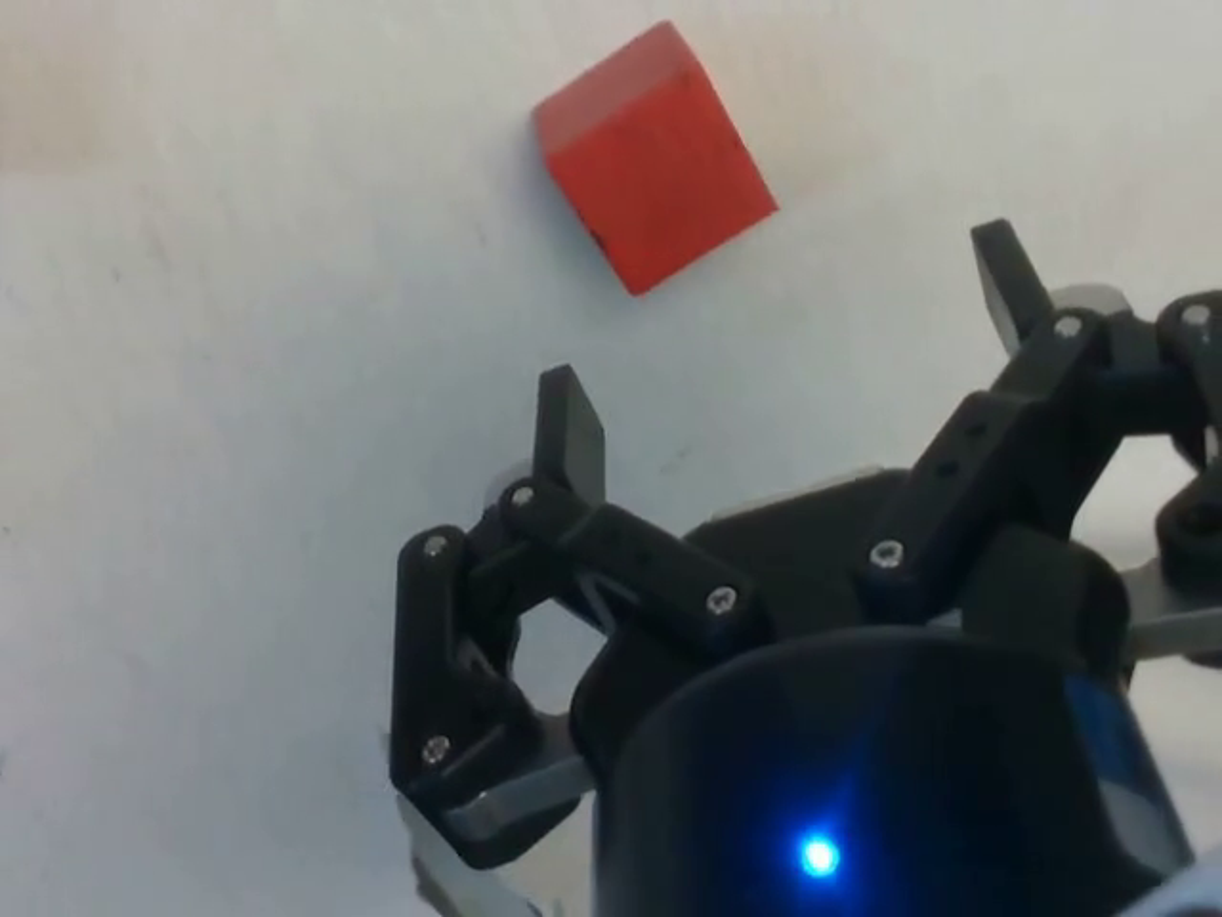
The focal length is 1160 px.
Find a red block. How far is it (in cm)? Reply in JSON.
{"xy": [646, 157], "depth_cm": 31.7}
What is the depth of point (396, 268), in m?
0.377
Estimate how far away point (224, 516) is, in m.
0.421
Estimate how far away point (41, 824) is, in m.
0.493
